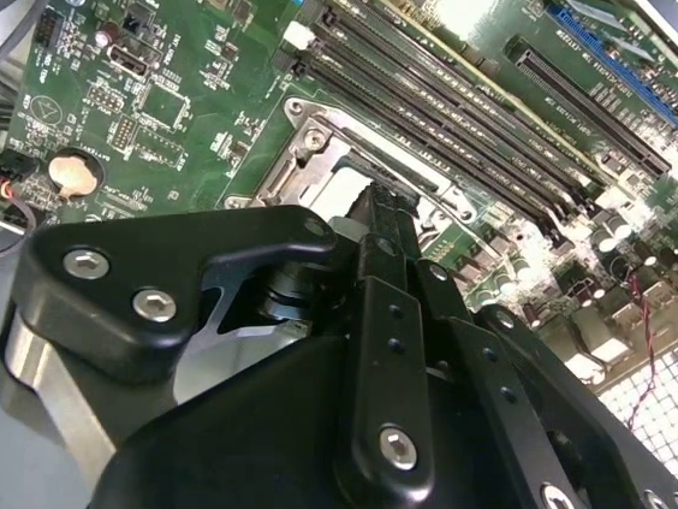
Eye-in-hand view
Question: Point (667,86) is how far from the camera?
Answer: about 13.9 cm

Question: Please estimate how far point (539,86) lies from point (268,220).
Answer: about 13.1 cm

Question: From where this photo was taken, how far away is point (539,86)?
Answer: about 17.9 cm

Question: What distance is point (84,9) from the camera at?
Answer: about 17.1 cm

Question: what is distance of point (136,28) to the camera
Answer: about 17.0 cm

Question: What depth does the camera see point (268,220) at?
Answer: about 10.5 cm

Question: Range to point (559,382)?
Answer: about 10.0 cm

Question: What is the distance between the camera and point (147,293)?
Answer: about 7.3 cm

